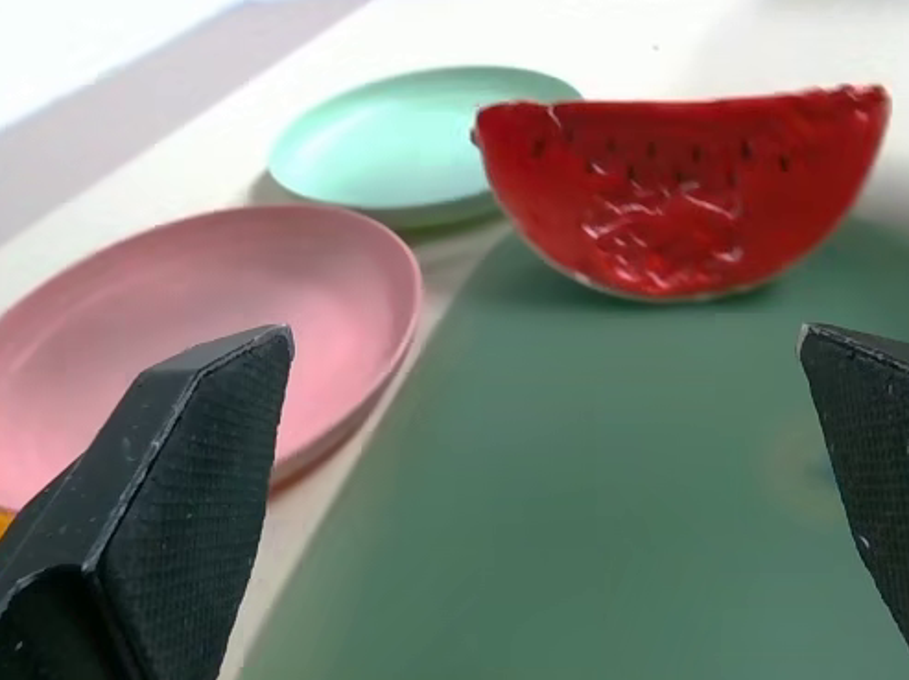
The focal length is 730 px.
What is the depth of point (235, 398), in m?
0.082
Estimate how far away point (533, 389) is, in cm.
27.4
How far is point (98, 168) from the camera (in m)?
0.516
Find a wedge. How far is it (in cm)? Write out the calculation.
Location: (683, 188)
Edge pixels: (502, 206), (861, 187)
Size in the image = sqrt((861 - 502)^2 + (206 - 187)^2) = 360 px
Actual size: about 13.7 cm
Distance = focal length * actual size / size in the image = 730 * 13.7 / 360 = 27.8 cm
